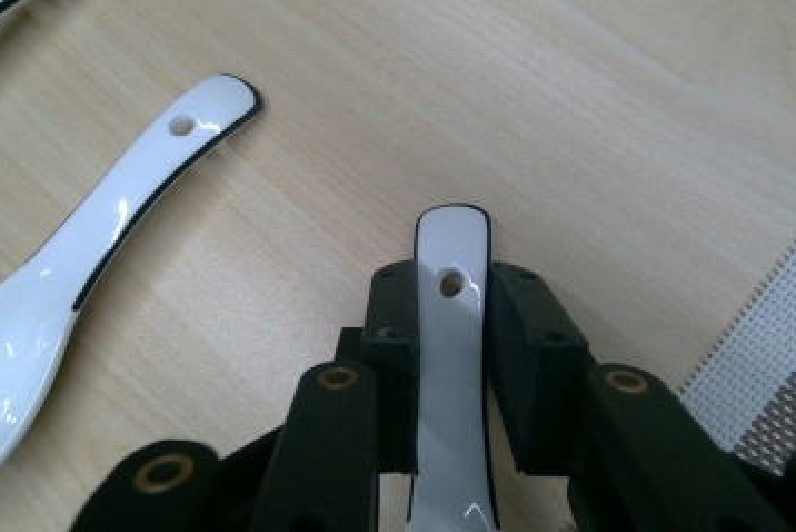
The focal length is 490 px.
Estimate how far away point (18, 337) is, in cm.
11.4
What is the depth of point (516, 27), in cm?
12.1
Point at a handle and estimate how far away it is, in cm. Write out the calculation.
Location: (219, 103)
Opposite edges: (56, 281), (239, 78)
Size in the image = √((239 − 56)² + (281 − 78)²) = 273 px
Physical size ≈ 6.6 cm
Distance = focal length × physical size / size in the image = 490 × 6.6 / 273 = 11.8 cm
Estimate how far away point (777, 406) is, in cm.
10.2
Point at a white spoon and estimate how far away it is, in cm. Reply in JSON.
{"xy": [1, 337], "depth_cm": 11.5}
